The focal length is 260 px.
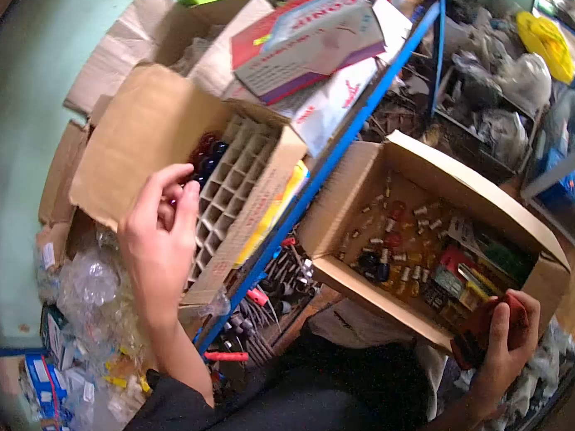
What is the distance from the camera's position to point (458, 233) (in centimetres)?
31.8

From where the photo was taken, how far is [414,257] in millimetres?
376

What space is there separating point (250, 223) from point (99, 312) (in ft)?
1.251

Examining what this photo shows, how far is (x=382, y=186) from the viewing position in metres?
0.406

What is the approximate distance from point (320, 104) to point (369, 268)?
259mm

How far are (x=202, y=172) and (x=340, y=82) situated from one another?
0.214 m

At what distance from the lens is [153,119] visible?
31.2 centimetres

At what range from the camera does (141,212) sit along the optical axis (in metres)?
0.187

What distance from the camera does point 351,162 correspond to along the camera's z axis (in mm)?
356

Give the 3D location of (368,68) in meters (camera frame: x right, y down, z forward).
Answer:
(0.126, -0.228, 0.333)

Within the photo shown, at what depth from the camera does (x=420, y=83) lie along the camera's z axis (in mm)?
940

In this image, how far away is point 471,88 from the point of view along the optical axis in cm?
72.4

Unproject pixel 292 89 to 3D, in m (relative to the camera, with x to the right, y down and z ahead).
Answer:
(0.006, -0.158, 0.291)

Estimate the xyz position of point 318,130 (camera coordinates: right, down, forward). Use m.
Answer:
(0.041, -0.115, 0.328)

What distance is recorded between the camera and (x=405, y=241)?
38.5cm

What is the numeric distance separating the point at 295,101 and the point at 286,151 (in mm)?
79
